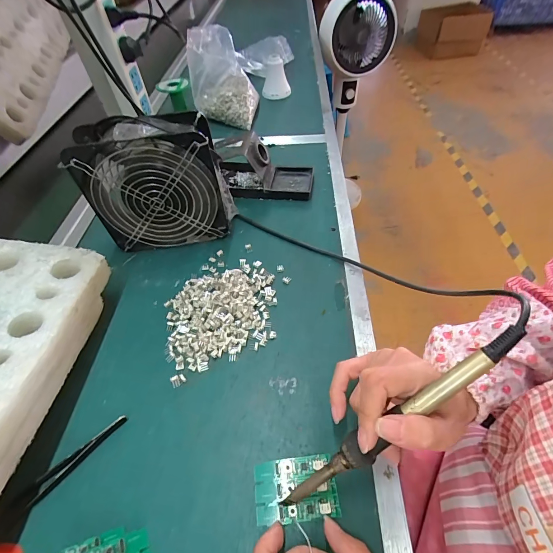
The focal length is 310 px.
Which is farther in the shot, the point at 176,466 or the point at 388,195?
the point at 388,195

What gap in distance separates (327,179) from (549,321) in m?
0.333

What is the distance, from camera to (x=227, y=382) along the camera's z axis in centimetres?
30.4

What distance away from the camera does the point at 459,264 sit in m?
1.521

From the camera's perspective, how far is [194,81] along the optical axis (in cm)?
61.5

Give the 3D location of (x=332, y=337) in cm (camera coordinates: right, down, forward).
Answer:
(5.9, 6.4, 32.6)

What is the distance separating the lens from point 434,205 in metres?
1.619

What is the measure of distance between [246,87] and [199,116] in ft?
1.045

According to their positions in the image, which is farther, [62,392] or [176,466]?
[62,392]

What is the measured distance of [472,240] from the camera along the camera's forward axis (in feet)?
4.920

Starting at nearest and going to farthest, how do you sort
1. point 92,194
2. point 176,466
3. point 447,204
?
point 176,466
point 92,194
point 447,204

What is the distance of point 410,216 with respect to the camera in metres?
1.561

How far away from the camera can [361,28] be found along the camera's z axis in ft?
3.483

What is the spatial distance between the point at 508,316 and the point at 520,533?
0.179m

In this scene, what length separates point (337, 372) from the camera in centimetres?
25.9

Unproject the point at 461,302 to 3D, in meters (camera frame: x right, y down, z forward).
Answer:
(0.686, 0.098, 1.152)

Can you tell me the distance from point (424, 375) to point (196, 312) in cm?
23.6

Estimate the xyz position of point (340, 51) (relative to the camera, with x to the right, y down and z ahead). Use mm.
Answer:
(228, -805, 1108)

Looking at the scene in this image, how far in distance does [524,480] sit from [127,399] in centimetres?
32.3

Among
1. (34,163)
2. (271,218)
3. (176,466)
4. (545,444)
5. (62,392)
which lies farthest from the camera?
(34,163)

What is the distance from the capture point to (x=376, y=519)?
0.230 m

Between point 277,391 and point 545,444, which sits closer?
point 545,444

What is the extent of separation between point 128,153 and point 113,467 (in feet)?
0.958
